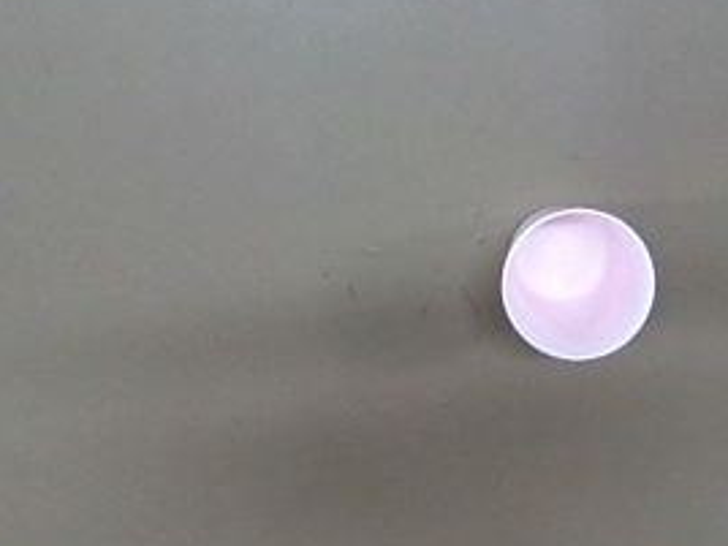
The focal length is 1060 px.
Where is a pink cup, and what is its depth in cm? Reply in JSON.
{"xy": [579, 275], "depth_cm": 59.3}
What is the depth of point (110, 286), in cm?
61.2
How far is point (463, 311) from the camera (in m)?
0.610
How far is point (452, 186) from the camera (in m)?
0.600
